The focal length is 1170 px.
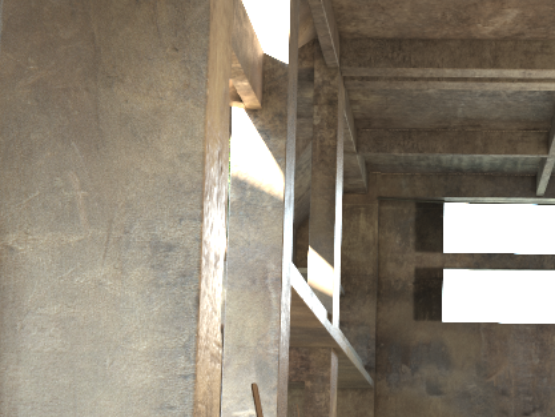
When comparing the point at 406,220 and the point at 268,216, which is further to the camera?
the point at 406,220

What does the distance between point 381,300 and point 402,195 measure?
8.94 ft

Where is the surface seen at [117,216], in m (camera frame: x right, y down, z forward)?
(-0.79, 0.05, 6.06)

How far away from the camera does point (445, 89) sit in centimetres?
2354

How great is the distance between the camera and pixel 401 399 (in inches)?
1139

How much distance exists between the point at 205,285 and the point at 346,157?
68.4ft

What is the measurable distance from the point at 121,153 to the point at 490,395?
2379 centimetres

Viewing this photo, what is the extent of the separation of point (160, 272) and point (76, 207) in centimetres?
55

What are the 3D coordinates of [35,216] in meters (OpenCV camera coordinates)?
(-1.21, 0.05, 6.13)

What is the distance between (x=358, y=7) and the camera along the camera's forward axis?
65.0ft

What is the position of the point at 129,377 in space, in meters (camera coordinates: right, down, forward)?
(-0.73, 0.84, 5.87)

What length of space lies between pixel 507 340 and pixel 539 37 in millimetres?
10454

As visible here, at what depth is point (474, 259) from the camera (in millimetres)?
29459

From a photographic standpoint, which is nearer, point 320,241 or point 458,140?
point 320,241

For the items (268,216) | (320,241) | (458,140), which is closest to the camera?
(268,216)

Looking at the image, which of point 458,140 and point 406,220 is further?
point 406,220

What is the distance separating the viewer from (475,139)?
2599 cm

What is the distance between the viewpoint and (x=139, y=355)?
232 inches

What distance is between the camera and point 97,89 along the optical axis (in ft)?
20.5

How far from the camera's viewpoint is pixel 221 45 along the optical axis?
6.51 metres

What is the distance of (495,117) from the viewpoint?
2509 centimetres

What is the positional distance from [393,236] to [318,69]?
958cm

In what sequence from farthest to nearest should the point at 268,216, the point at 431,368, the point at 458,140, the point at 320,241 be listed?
1. the point at 431,368
2. the point at 458,140
3. the point at 320,241
4. the point at 268,216
